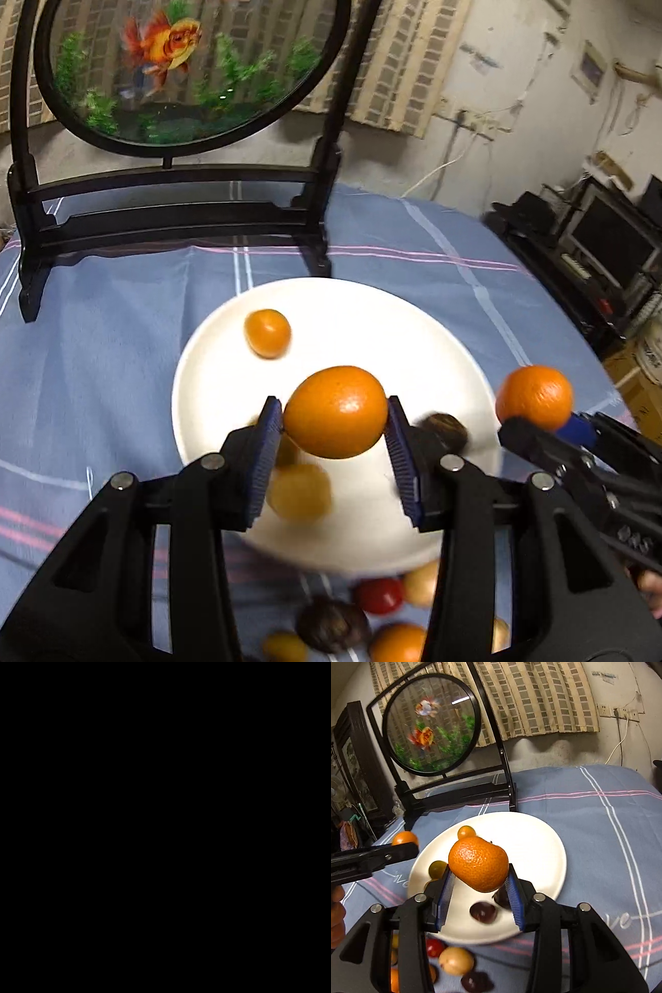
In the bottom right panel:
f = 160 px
Prompt: From the bumpy mandarin @ (478, 863), how far is the plate @ (533, 840) (m)? A rough figure will do.
Response: It comes to 0.18 m.

Prompt: The point at (556, 849) from the point at (397, 815), distance (m)? A rough figure will do.
Response: Somewhere around 1.33 m.

Prompt: Do you think the plate @ (533, 840) or the bumpy mandarin @ (478, 863) is closer to the camera?
Response: The bumpy mandarin is closest.

Prompt: i need the depth for the point at (397, 815)
Measure in m. A rough figure will do.
Response: I'd say 1.15 m.

Prompt: Check: the point at (557, 808) nearer than 0.1 m to camera?
Response: No

Prompt: How much further from the camera does the point at (455, 813) appear to be than the point at (556, 849) (m)? A rough figure will do.
Response: That's about 0.22 m.

Prompt: What distance is the point at (368, 813) from the camera at (m)? A rough figure will do.
Response: That's 1.35 m.

Prompt: Depth comparison between the point at (601, 832) and the point at (473, 869): which is farther?
Response: Farther: the point at (601, 832)

